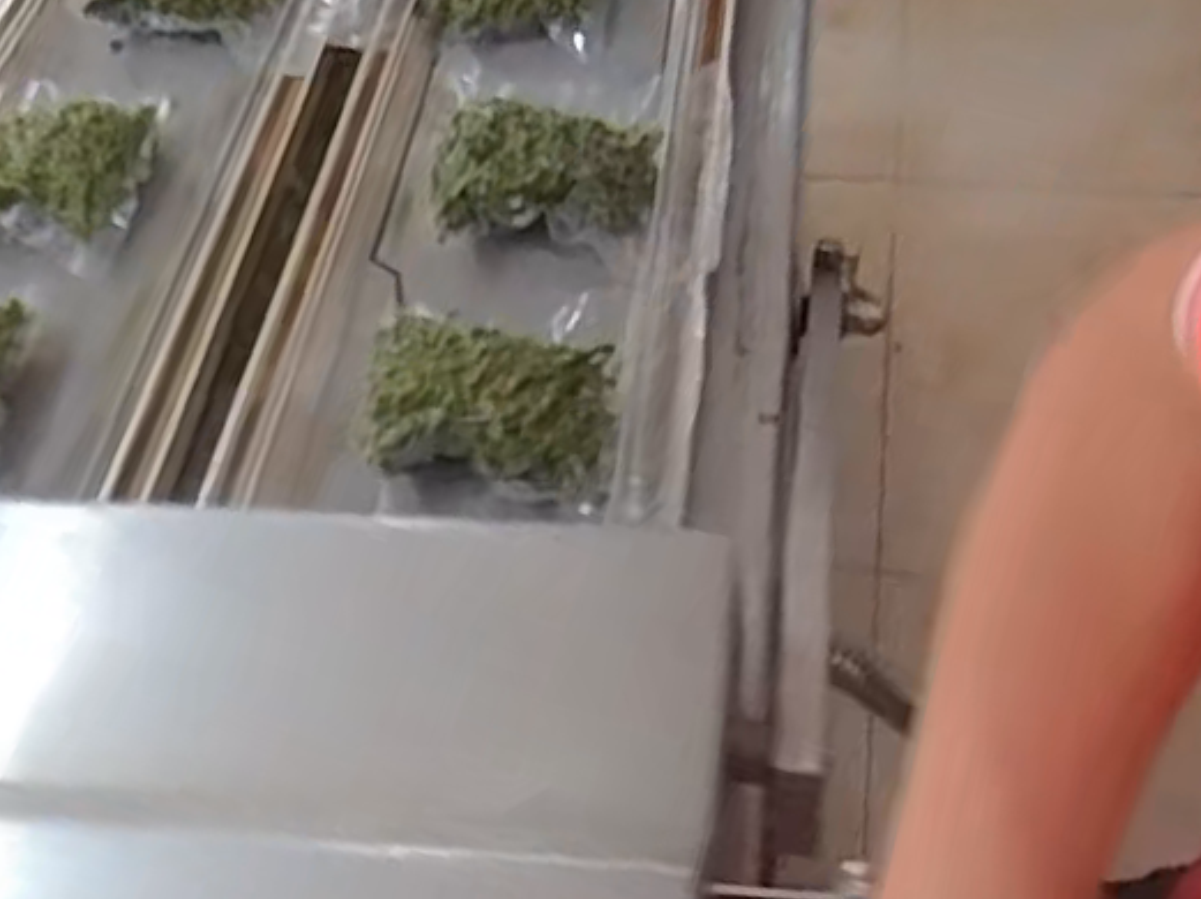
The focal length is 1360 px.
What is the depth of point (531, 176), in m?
0.79
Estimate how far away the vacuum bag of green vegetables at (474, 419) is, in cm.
71.7
